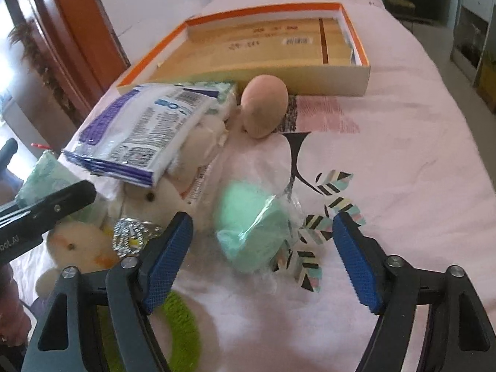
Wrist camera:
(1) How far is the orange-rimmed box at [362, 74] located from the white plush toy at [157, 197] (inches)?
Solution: Roughly 7.6 in
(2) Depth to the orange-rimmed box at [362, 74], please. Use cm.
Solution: Roughly 18.9 cm
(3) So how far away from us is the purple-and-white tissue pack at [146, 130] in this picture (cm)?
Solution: Roughly 11.7 cm
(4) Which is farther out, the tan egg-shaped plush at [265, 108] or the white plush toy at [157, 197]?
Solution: The tan egg-shaped plush
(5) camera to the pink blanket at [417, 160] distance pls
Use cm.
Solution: Roughly 15.2 cm
